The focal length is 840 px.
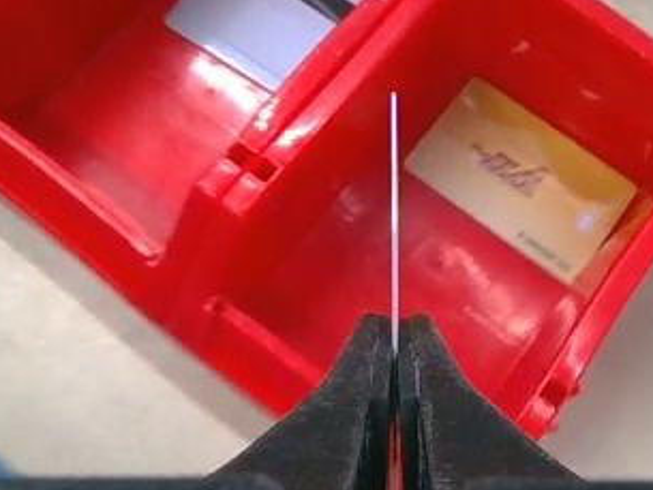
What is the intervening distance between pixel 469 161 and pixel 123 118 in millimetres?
144

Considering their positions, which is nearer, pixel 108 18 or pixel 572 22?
pixel 572 22

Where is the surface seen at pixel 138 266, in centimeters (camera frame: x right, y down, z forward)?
(-6.4, 0.7, 29.6)

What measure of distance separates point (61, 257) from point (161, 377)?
2.51 inches

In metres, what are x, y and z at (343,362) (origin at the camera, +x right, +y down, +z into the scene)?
(0.003, 0.016, 0.117)

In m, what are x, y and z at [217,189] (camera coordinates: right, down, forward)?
(-0.033, -0.017, 0.266)

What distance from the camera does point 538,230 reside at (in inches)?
13.23

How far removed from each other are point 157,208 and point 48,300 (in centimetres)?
5.5

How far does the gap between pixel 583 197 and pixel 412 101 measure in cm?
8.4

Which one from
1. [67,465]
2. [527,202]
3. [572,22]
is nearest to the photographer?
[572,22]

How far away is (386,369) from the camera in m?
0.113

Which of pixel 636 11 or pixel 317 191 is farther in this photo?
pixel 636 11

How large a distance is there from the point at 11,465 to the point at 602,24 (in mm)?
265

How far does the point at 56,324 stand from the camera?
1.095 feet

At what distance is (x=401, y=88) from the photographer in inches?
11.93

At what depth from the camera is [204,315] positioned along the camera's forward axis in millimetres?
287

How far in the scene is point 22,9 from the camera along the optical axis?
0.313 meters

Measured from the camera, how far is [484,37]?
0.331m

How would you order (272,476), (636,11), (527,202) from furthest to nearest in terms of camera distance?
(636,11) → (527,202) → (272,476)

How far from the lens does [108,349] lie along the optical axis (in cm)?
33.0

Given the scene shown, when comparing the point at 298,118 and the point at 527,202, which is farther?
the point at 527,202

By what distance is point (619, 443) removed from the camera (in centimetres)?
31.6

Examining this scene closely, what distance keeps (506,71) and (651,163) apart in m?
0.069
